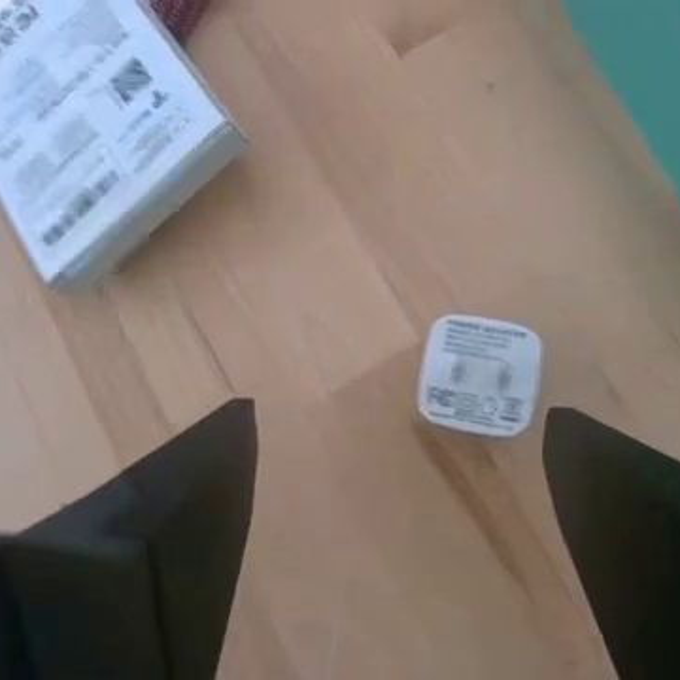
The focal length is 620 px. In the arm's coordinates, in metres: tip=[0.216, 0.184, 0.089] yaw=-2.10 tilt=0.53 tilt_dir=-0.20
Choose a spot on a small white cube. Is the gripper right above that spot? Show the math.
Small white cube: at (478, 376)
Where the gripper would land: (447, 437)
Gap right in the picture ≈ 0.011 m
Gap up in the picture ≈ 0.017 m
Picture right, in the arm's axes = (cos(yaw), sin(yaw)) = (cos(-2.10), sin(-2.10)) = (-0.505, -0.863)
Picture up, in the arm's axes = (-sin(yaw), cos(yaw)) = (0.863, -0.505)
Move = gap right × picture right + gap up × picture up = 0.011 × (-0.505, -0.863) + 0.017 × (0.863, -0.505) = (0.009, -0.018) m
New position = tip + move = (0.216, 0.184) + (0.009, -0.018) = (0.225, 0.166) m
Distance to move = √(0.009² + (-0.018)²) = 0.02012 m
Lined up (within 0.02 m)? 0.02012 ≥ 0.02, so no
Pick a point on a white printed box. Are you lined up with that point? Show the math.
White printed box: at (78, 123)
Where the gripper would land: (447, 437)
Gap right in the picture ≈ -0.126 m
Gap up in the picture ≈ 0.108 m
Picture right, in the arm's axes = (cos(yaw), sin(yaw)) = (cos(-2.10), sin(-2.10)) = (-0.505, -0.863)
Picture up, in the arm's axes = (-sin(yaw), cos(yaw)) = (0.863, -0.505)
Move = gap right × picture right + gap up × picture up = -0.126 × (-0.505, -0.863) + 0.108 × (0.863, -0.505) = (0.157, 0.054) m
New position = tip + move = (0.216, 0.184) + (0.157, 0.054) = (0.373, 0.238) m
Distance to move = √(0.157² + 0.054²) = 0.166 m
Lined up (within 0.02 m)? 0.166 ≥ 0.02, so no
